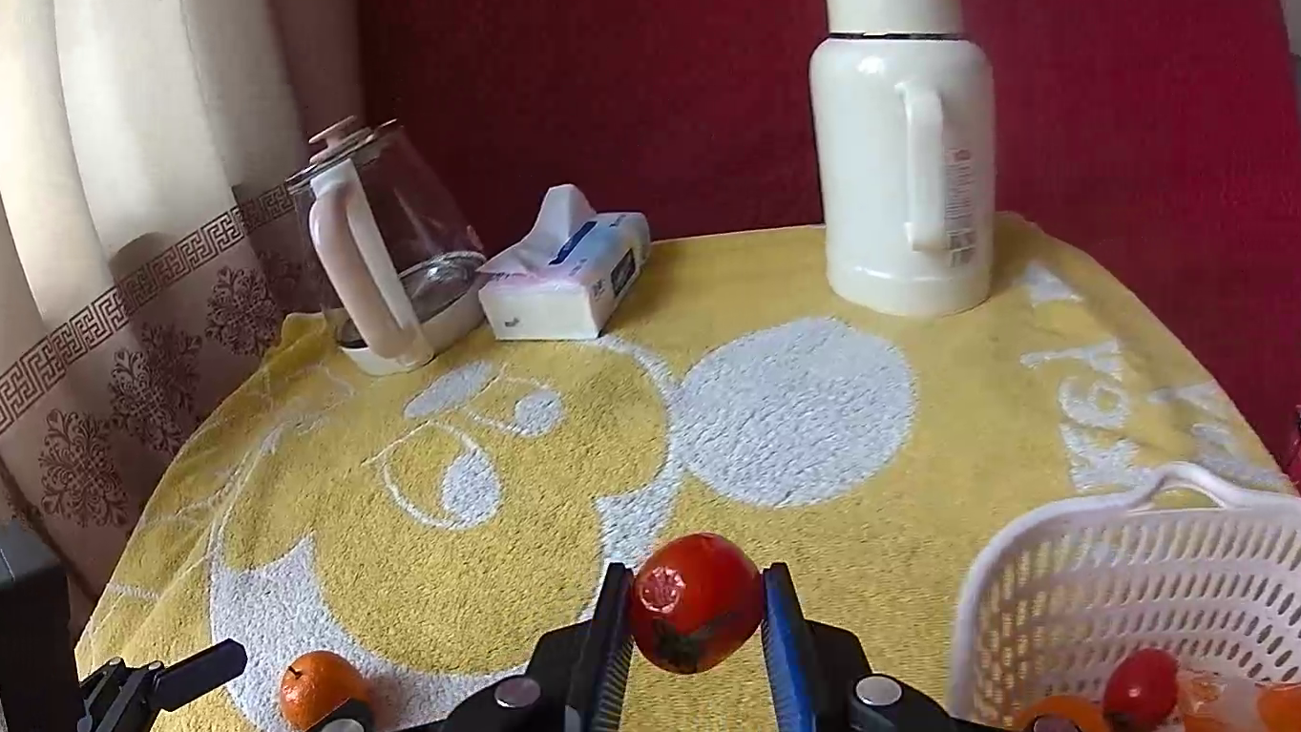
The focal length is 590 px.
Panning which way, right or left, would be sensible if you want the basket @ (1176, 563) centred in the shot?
Right
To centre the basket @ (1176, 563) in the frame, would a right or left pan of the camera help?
Right
